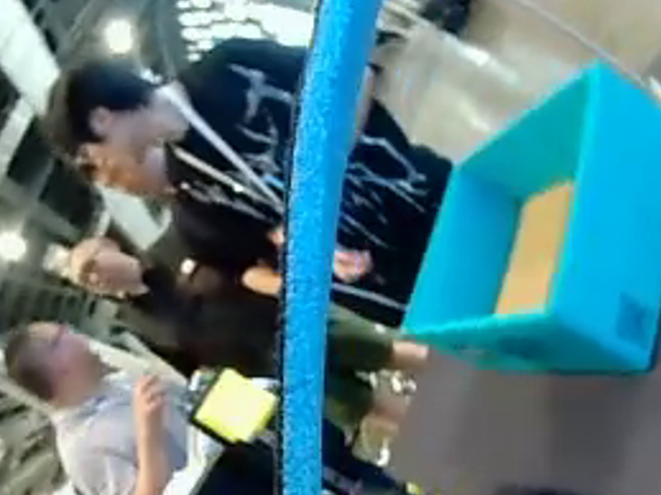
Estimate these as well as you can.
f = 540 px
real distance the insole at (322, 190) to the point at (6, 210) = 701 cm
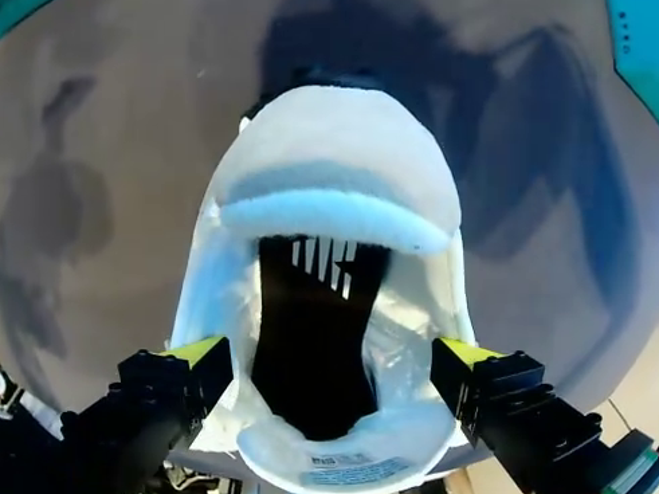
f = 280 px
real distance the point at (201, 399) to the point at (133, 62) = 18 cm
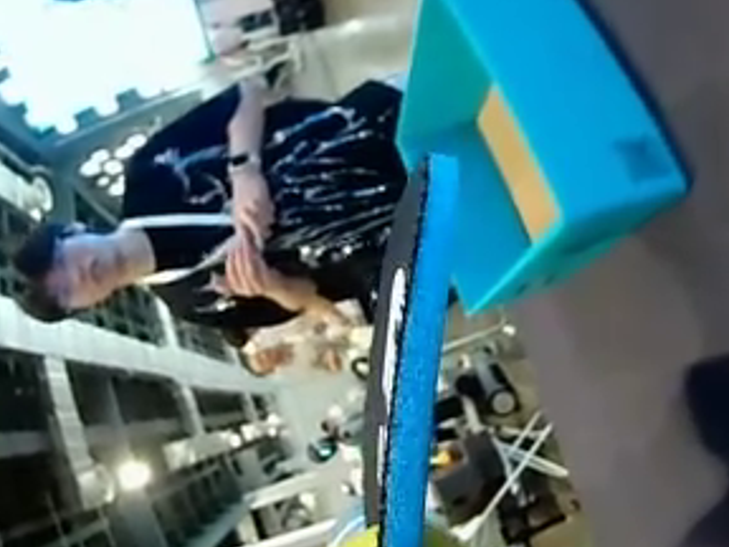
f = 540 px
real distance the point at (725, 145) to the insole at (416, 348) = 41 cm
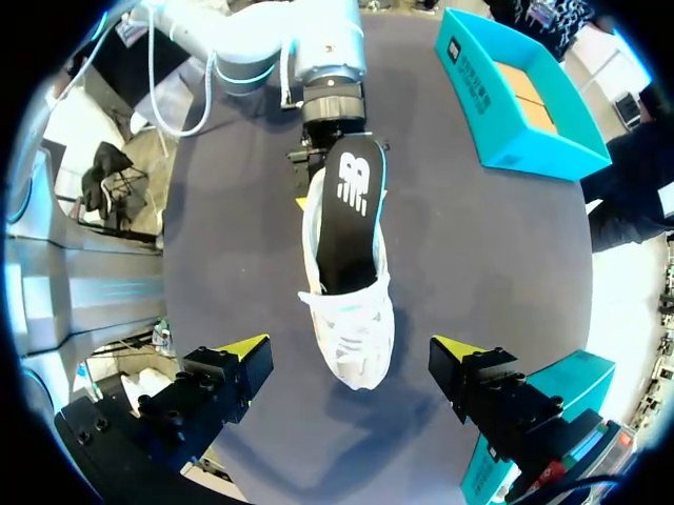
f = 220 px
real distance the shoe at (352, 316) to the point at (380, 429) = 28 cm
